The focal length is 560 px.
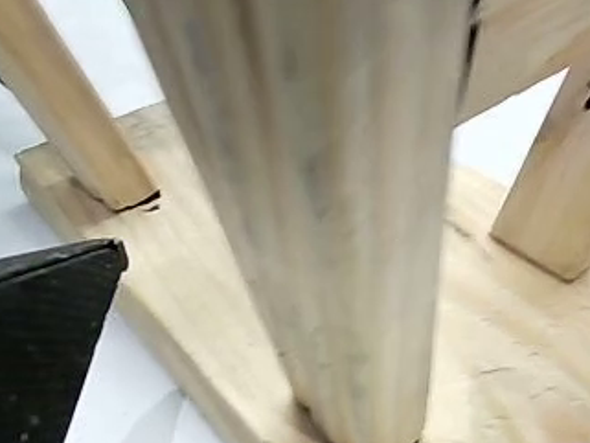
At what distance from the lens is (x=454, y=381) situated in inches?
6.09

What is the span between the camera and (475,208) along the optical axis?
0.712ft

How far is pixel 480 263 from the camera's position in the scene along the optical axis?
7.64 inches

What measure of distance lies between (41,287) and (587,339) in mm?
154

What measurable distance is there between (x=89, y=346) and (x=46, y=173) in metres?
0.17

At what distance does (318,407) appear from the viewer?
0.12 m

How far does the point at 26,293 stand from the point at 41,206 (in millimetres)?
186

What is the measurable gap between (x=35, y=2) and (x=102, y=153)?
0.05 m

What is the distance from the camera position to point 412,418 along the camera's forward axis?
0.382 feet

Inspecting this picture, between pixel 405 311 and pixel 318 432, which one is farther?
pixel 318 432

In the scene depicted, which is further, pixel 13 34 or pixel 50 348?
pixel 13 34

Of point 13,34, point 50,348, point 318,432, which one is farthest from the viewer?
point 13,34

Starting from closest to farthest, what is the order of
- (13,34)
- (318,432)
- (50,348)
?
(50,348), (318,432), (13,34)

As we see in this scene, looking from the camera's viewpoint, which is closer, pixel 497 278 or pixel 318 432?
pixel 318 432

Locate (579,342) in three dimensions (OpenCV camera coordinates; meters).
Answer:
(0.089, 0.038, 0.164)

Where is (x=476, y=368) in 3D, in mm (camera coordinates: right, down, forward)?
(54, 43, 158)

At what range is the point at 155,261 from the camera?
0.20 m

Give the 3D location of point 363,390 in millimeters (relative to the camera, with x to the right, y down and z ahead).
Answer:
(12, 30, 98)

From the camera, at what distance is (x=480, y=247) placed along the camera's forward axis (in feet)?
0.66

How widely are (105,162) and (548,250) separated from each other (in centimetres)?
16.3

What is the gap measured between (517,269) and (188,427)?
0.12 m

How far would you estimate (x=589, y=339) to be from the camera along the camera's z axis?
165mm

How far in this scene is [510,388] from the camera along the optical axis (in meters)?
0.15
